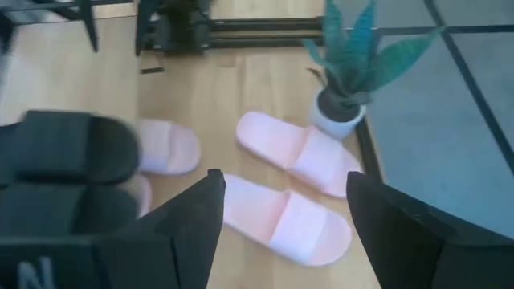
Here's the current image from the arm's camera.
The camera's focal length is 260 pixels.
1. Which way should the gripper move sideways to back away from the green leaf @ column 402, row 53, left or right, from the camera's view?
Left.
2. To push the green leaf toward the pale pink slide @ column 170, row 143, should I put my hand on the left or right side of the green leaf, as seen from the camera?
Right.
3. Which of the pale pink slide or the green leaf has the larger y coordinate if y increases downward in the image?
The pale pink slide.
4. Moving sideways, through which edge could the pale pink slide leave the frame after the shorter trip: left or right?
Left.
